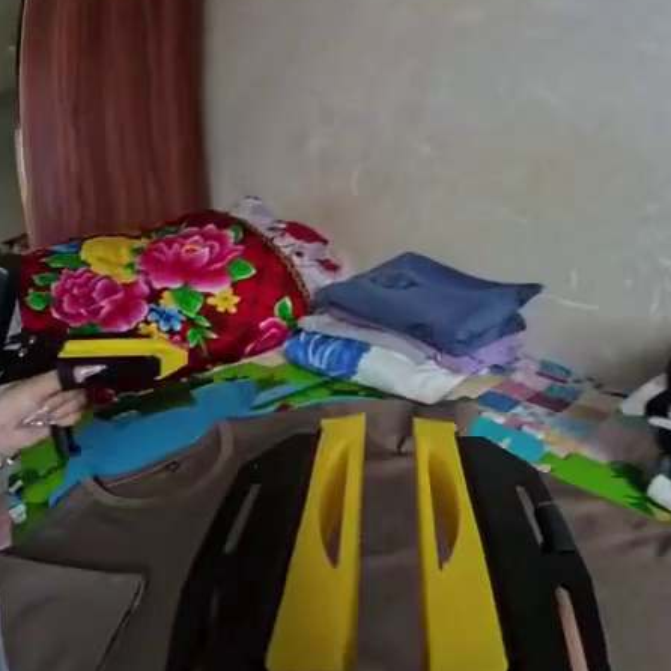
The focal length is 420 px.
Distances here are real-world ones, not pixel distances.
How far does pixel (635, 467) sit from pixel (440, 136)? 896 millimetres
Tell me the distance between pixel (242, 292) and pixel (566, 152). 851 millimetres
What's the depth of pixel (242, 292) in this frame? 1115 millimetres
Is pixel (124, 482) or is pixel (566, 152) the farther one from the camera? pixel (566, 152)
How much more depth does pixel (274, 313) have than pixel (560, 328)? 199 millimetres
